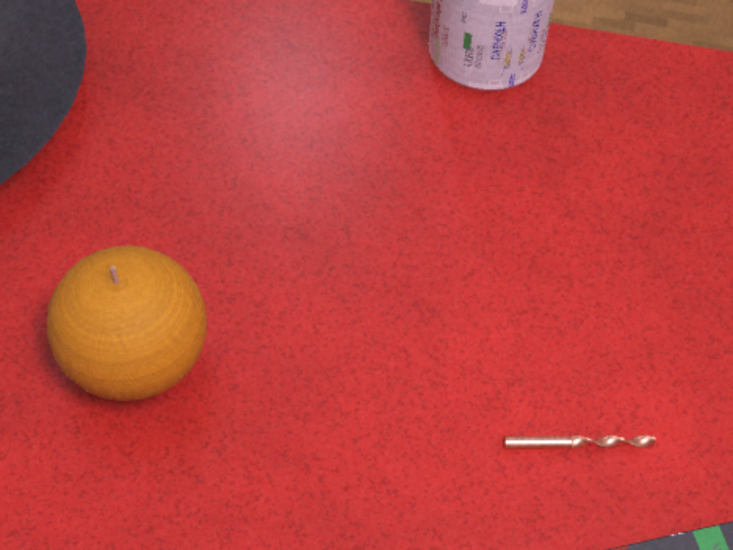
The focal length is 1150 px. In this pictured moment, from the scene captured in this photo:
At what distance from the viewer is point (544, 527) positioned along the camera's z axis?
0.500 meters

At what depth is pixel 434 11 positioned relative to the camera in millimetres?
632

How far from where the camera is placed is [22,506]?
50.2 cm

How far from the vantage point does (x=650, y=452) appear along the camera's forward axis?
1.711 feet

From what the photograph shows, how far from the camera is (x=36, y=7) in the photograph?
662mm

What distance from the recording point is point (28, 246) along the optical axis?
22.91 inches

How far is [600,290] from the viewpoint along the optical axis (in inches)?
22.56

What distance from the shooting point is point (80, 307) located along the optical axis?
0.489m
